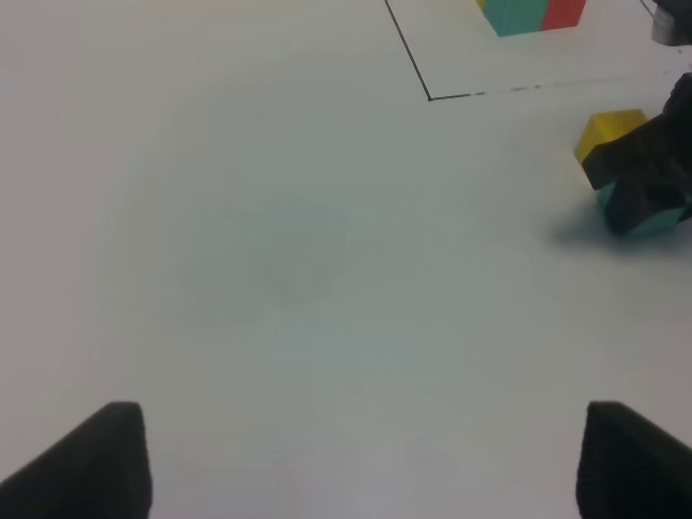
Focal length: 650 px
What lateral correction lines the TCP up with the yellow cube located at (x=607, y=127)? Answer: Right 18.0 centimetres.
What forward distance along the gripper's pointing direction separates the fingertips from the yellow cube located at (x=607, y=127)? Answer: ~36.8 centimetres.
